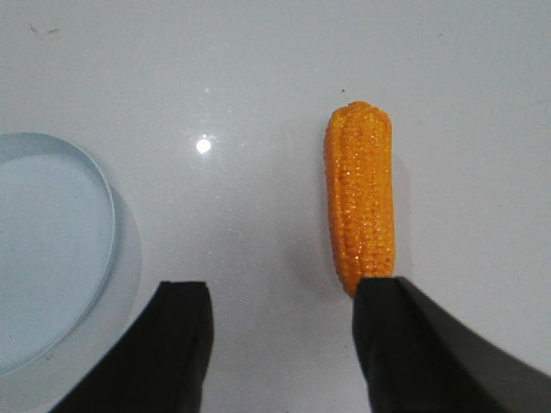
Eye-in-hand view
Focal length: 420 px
**i need the depth for the orange corn near (362, 202)
A. 0.668 meters
B. 0.263 meters
C. 0.419 meters**
B

**Can you measure the spot at (137, 113) to the orange corn near (362, 202)?
A. 0.206 meters
B. 0.129 meters**
A

**Which of these two is further from the camera: the spot at (207, 299), the spot at (234, 208)?
A. the spot at (234, 208)
B. the spot at (207, 299)**
A

**Of the spot at (399, 125) and the spot at (473, 379), which is a longer way from the camera?
A. the spot at (399, 125)
B. the spot at (473, 379)**
A

